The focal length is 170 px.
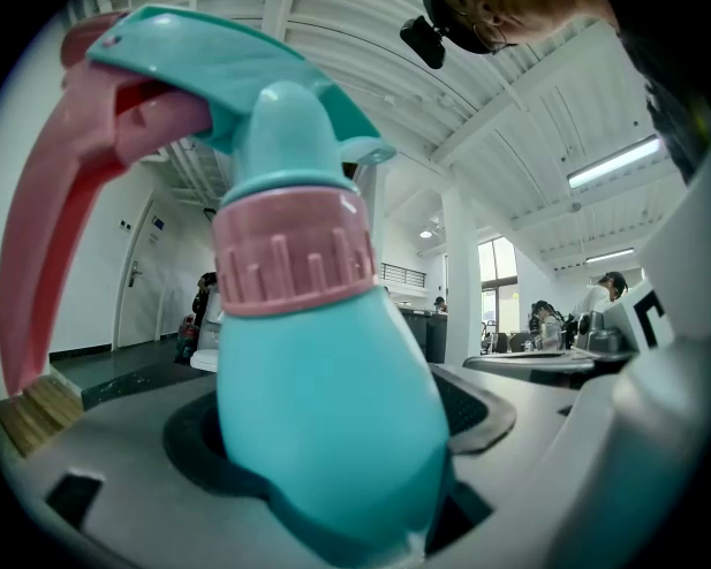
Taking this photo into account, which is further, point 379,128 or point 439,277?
point 439,277

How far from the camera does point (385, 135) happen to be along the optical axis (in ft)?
4.06

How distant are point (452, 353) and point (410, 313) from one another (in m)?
0.53

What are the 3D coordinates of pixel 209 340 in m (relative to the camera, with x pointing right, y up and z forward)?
(-1.401, -0.541, 1.326)

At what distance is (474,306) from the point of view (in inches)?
51.45

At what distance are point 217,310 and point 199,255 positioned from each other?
2.30 metres

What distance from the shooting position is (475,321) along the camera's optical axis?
1286mm

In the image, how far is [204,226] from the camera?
8.650 ft

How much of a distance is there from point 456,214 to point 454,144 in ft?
2.23

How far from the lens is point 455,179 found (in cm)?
158.9

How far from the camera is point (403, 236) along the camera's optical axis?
7.41m

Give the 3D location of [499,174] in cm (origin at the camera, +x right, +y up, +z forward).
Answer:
(177.5, 134.9, 155.8)

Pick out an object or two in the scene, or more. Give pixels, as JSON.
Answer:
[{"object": "spray bottle", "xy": [327, 392]}]

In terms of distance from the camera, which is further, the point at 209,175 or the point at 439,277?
the point at 439,277

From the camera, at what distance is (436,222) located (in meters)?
6.65

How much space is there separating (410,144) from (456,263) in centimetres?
121.7

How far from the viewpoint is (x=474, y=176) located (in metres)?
1.70

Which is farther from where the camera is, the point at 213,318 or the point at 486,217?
the point at 486,217
